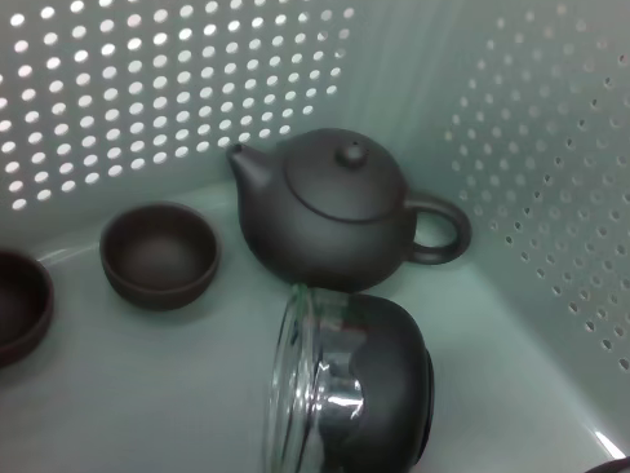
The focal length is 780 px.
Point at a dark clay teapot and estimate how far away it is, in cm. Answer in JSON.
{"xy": [328, 222], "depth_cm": 33.2}
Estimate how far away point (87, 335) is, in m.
0.320
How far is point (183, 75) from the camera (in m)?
0.318
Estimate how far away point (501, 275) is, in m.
0.370
